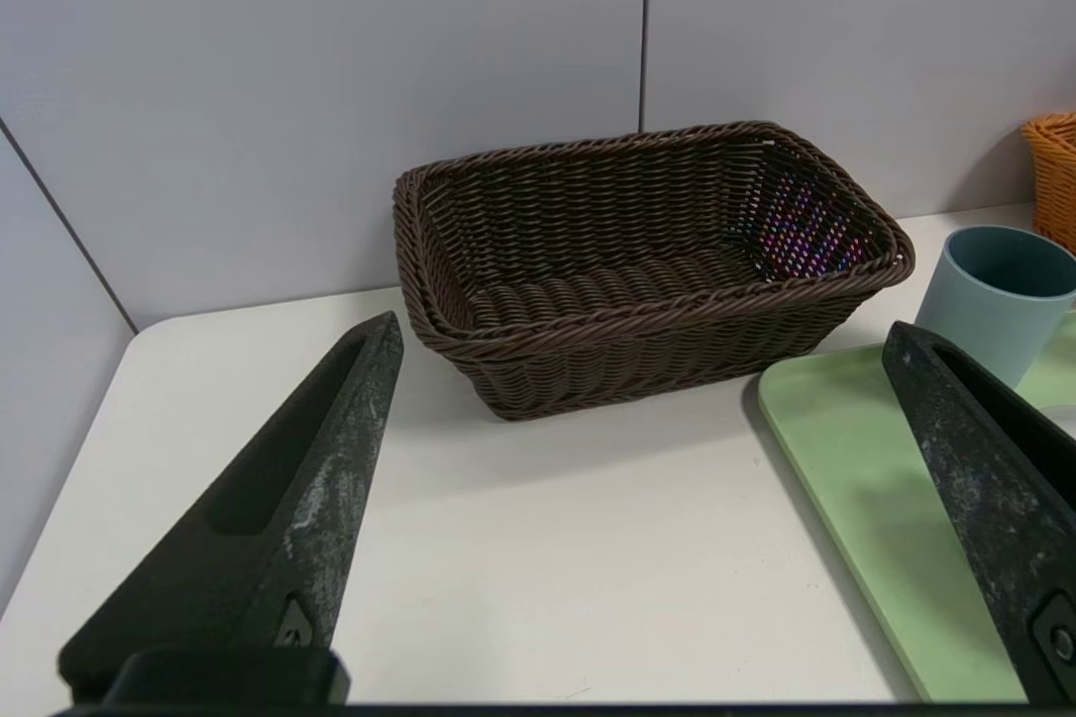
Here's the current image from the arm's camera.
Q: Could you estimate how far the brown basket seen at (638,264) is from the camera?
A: 52.5 cm.
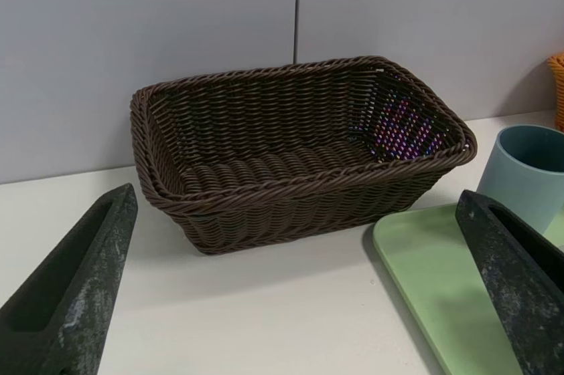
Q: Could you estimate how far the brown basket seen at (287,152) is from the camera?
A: 52.3 cm.
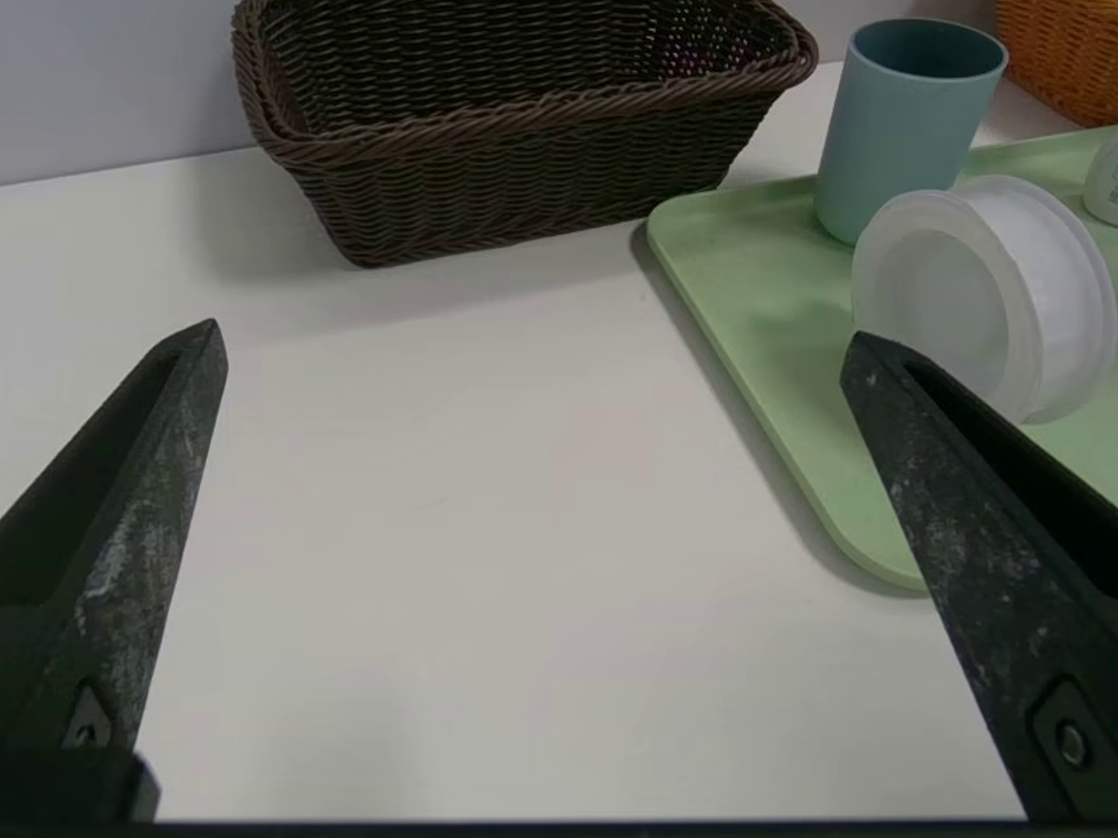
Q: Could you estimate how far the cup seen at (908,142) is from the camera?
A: 40.3 cm.
